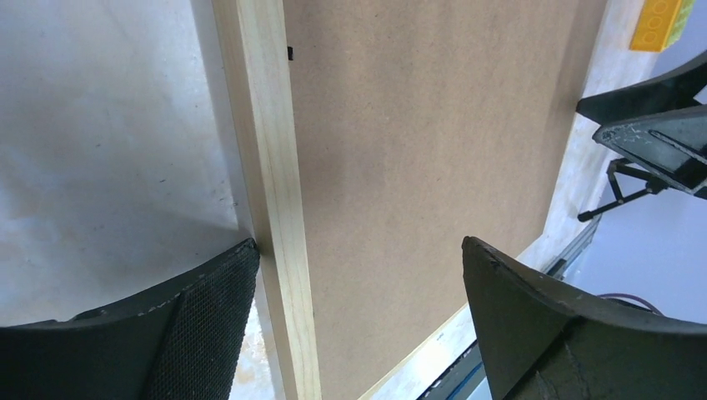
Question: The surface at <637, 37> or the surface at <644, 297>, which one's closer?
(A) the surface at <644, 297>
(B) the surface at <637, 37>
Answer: (B) the surface at <637, 37>

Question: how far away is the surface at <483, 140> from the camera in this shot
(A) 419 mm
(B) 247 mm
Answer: (B) 247 mm

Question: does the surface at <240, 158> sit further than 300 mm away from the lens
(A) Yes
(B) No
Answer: (B) No

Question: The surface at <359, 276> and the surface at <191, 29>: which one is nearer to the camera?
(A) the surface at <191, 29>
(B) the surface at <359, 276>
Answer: (A) the surface at <191, 29>

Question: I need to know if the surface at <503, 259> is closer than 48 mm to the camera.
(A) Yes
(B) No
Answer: (B) No

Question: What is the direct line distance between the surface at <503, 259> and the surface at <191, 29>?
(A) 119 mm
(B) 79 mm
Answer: (A) 119 mm

